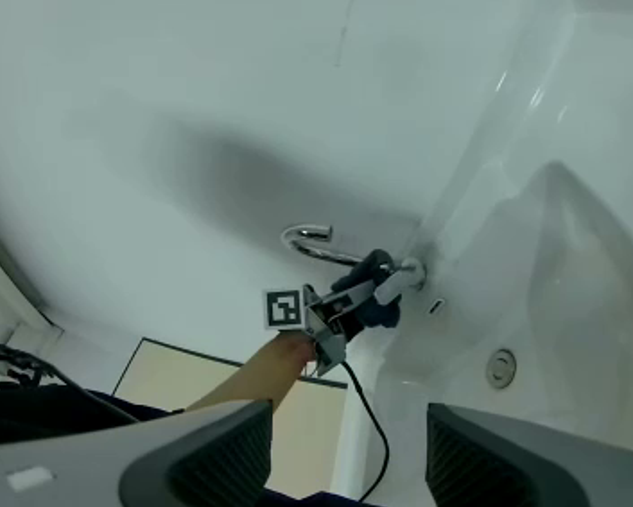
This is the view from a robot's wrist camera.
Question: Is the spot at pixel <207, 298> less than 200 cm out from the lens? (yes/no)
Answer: yes

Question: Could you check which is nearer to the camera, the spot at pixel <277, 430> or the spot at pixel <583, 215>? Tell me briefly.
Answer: The spot at pixel <583, 215>, I think.

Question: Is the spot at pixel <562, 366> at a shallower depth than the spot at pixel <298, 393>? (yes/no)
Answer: yes

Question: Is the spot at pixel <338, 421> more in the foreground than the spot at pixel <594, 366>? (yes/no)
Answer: no

